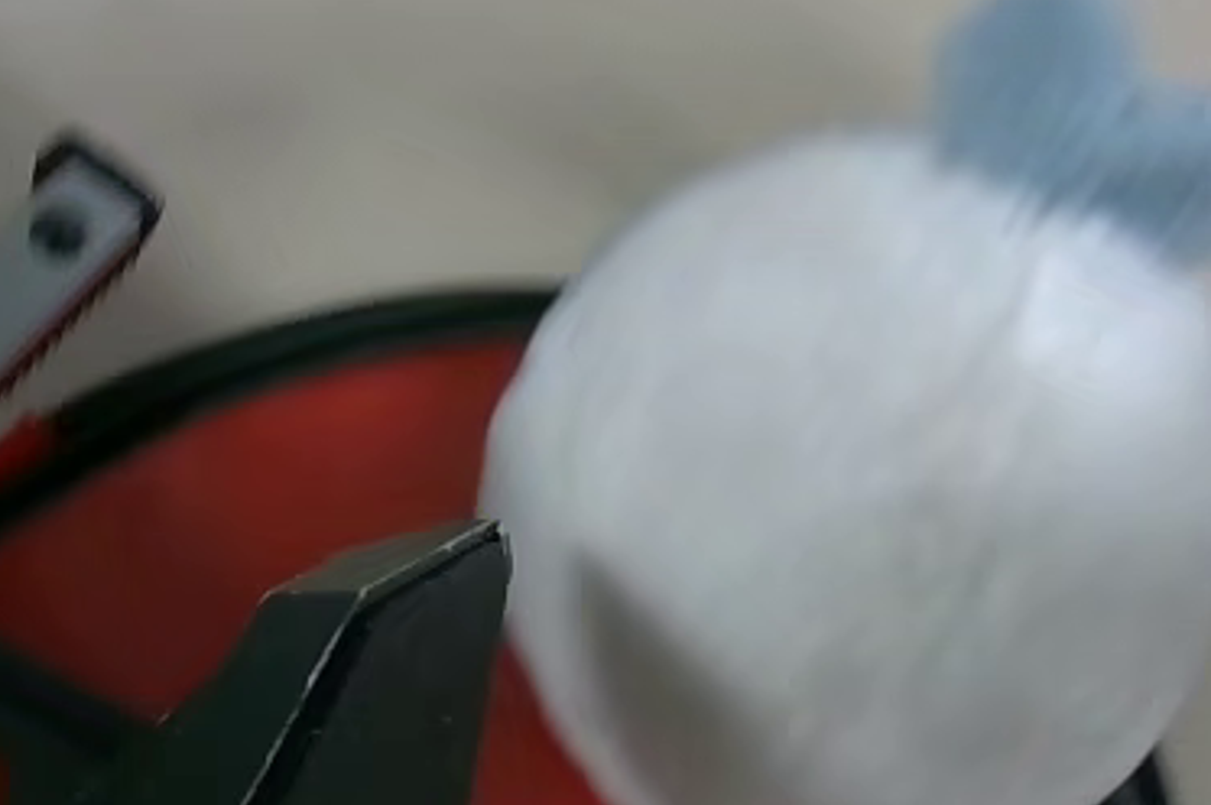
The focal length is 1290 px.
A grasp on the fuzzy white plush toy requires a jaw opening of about 3 inches.
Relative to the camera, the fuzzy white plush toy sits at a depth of 4 inches.
